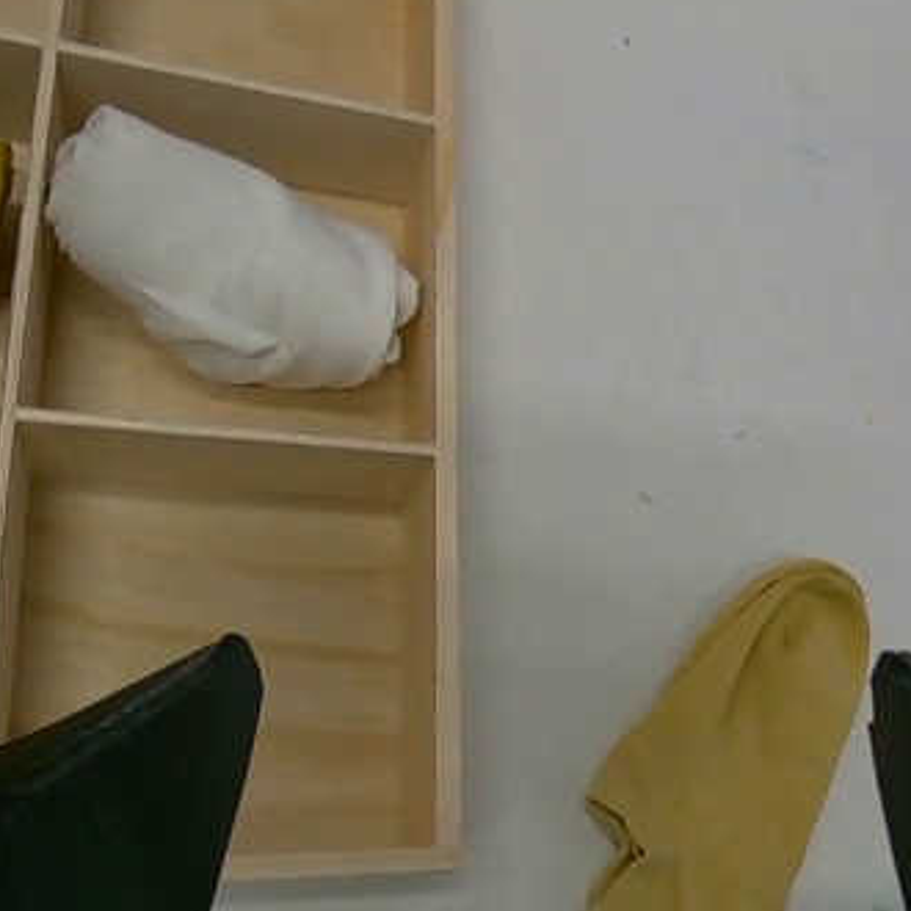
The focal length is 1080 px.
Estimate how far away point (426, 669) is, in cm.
29.9
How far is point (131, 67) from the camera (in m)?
0.301
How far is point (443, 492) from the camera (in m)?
0.301
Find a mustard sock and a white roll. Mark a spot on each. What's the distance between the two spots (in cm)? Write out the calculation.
Mustard sock: at (708, 796), depth: about 34.4 cm
White roll: at (266, 288), depth: about 29.9 cm
Offset across the image: about 19.7 cm
Depth offset = 34.4 - 29.9 = 4.5 cm
Distance = sqrt(offset across the image^2 + depth offset^2) = sqrt(19.7^2 + 4.5^2) = 20.2 cm
